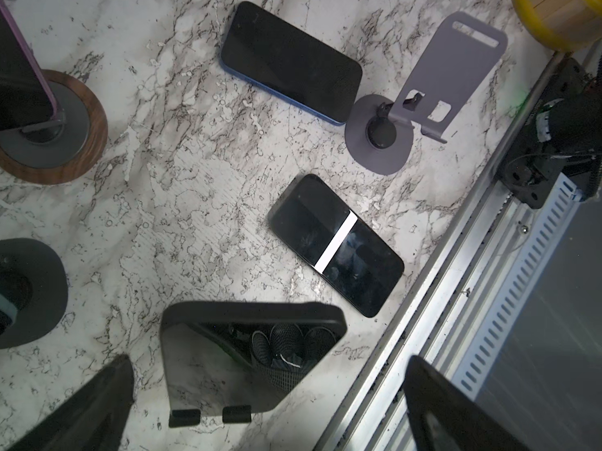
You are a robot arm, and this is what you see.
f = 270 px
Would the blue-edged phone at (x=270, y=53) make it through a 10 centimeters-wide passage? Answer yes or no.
Yes
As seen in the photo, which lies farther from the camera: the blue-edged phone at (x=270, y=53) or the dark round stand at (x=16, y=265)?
blue-edged phone
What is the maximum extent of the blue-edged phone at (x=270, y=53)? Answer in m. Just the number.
0.145
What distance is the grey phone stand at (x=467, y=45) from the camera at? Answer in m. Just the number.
0.209
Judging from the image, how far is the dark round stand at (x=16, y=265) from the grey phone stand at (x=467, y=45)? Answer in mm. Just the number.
392
